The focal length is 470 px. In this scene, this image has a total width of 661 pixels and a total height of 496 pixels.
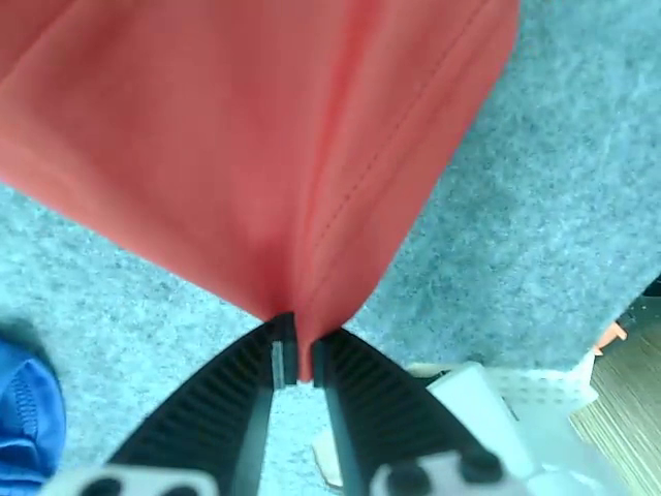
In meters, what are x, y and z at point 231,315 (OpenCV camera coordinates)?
(-0.037, 0.025, 0.178)

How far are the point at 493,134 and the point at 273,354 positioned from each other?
103 mm

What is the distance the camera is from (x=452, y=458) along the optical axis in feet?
0.26

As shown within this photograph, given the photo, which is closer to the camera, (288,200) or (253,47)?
(253,47)

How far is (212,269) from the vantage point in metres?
0.15

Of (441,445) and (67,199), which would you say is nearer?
(441,445)

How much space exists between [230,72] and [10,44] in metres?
0.05

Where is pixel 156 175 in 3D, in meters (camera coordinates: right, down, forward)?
(-0.049, -0.021, 0.133)

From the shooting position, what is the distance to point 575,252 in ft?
0.62

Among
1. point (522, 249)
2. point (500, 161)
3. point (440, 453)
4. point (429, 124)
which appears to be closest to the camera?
point (440, 453)

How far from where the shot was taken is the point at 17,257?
0.15 metres

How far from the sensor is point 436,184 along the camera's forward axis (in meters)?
0.16

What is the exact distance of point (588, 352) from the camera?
0.710ft

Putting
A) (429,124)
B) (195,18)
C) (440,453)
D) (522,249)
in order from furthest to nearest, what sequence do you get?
(522,249)
(429,124)
(195,18)
(440,453)

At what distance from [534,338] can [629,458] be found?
0.23 m

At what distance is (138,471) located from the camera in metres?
0.08

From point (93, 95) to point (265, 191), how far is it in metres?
0.05

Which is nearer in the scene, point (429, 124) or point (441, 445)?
point (441, 445)

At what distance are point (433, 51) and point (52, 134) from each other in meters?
0.10

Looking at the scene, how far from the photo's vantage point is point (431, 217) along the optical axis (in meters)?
0.17

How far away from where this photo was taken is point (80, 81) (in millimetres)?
119

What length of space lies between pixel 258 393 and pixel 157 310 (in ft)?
0.28

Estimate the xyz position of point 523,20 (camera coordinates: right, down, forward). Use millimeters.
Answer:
(57, -67, 137)
